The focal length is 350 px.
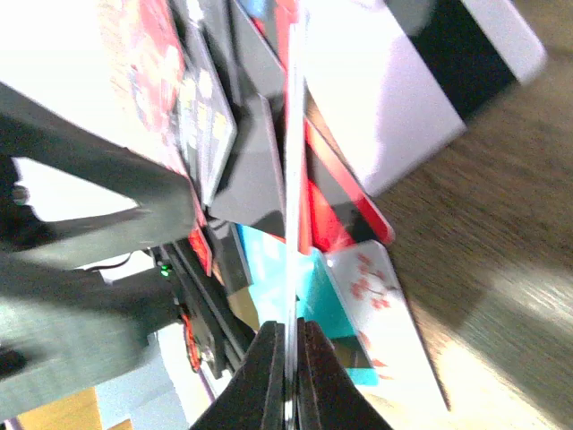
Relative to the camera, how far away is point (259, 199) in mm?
151

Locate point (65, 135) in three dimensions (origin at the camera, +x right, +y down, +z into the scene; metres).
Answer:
(-0.052, -0.019, 0.082)

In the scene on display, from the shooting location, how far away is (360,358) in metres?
0.127

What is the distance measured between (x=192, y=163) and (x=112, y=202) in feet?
1.477

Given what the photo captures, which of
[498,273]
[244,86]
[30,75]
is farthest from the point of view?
[30,75]

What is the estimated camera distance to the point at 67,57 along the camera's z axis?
0.468 meters

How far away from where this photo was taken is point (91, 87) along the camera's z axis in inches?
19.67

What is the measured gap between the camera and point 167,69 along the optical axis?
189mm

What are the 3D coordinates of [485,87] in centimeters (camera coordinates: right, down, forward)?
(3.9, -2.5, 6.7)

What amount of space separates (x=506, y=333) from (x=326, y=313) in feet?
0.230

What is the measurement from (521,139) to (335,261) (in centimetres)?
7.2

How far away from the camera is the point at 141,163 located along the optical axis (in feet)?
0.281

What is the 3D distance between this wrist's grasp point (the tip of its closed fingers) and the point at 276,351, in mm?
21

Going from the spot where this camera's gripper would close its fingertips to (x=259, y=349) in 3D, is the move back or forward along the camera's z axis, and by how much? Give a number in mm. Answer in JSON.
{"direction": "back", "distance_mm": 21}

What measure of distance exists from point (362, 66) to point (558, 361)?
8.0cm

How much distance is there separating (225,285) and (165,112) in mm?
122

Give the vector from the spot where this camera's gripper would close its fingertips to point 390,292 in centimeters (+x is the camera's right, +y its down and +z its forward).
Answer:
(3.0, -1.1, 0.9)

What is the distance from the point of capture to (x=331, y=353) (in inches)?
2.86

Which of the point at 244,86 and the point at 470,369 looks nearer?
the point at 470,369

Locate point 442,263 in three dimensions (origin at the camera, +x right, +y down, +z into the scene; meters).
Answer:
(0.040, 0.012, 0.087)

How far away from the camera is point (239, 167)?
15.8cm

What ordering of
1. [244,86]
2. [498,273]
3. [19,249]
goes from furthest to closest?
[244,86] > [19,249] > [498,273]

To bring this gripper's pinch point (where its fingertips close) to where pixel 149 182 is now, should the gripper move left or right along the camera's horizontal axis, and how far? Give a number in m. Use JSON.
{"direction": "left", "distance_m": 0.035}

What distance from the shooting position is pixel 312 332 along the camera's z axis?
0.083 metres

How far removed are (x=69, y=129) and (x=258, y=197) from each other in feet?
0.261

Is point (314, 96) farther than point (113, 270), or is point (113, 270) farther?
point (113, 270)
